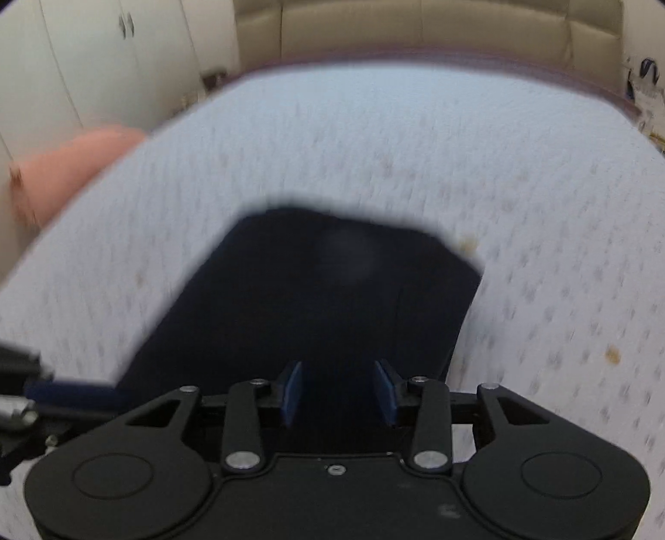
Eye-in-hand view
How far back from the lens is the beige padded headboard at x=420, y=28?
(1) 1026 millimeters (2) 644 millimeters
1

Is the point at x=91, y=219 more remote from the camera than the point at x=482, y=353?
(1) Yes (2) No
1

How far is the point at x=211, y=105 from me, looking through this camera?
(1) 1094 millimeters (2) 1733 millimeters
1

